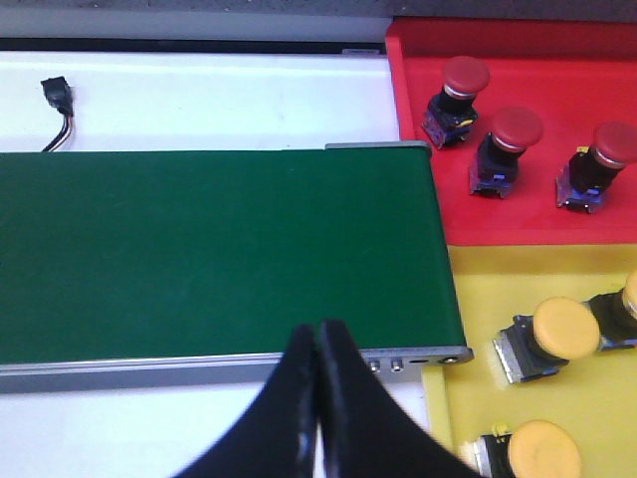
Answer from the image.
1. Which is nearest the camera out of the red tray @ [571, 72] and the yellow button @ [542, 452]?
The yellow button
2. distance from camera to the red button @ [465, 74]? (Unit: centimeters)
39.2 cm
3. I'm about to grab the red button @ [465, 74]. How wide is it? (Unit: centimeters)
3.6 cm
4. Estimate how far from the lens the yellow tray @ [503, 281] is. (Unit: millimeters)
387 mm
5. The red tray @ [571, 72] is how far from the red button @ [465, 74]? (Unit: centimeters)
18.5 cm
